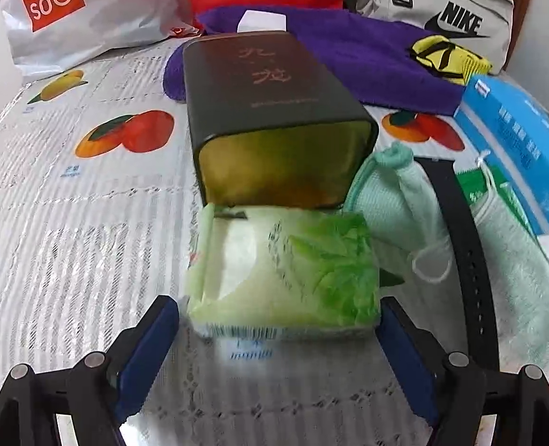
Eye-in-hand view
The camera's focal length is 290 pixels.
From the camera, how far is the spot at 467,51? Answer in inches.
Somewhere near 10.5 in.
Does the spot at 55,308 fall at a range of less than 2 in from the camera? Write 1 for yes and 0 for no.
0
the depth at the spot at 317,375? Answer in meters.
Maybe 0.108 m.
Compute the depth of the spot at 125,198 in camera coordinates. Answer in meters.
Depth: 0.159 m.
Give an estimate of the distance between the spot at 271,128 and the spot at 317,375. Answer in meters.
~0.100 m
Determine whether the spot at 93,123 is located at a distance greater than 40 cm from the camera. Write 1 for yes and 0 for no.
0
